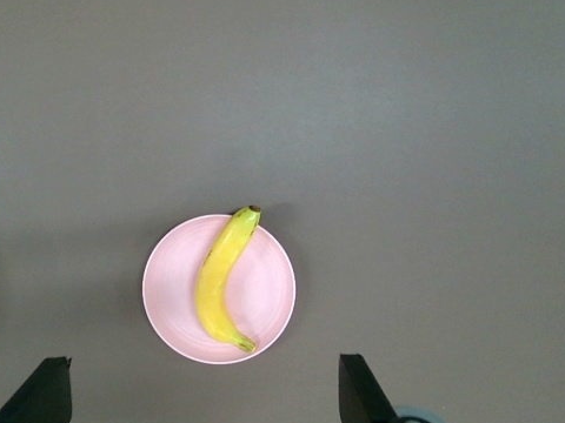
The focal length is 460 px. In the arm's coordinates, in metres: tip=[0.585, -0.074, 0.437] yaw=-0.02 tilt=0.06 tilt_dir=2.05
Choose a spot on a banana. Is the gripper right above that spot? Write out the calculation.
Banana: at (233, 240)
Where the gripper would land: (232, 226)
Gap right in the image ≈ 0.001 m
Gap up in the image ≈ -0.016 m
Image right, in the arm's axes = (cos(yaw), sin(yaw)) = (cos(-0.02), sin(-0.02)) = (1.000, -0.020)
Image up, in the arm's axes = (-sin(yaw), cos(yaw)) = (0.020, 1.000)
Move = gap right * image right + gap up * image up = 0.001 * (1.000, -0.020) + (-0.016) * (0.020, 1.000) = (0.001, -0.016) m
New position = tip + move = (0.585, -0.074) + (0.001, -0.016) = (0.586, -0.090) m
Distance to move = sqrt(0.001^2 + (-0.016)^2) = 0.016 m
Lined up (within 0.02 m)? 0.016 < 0.02, so yes
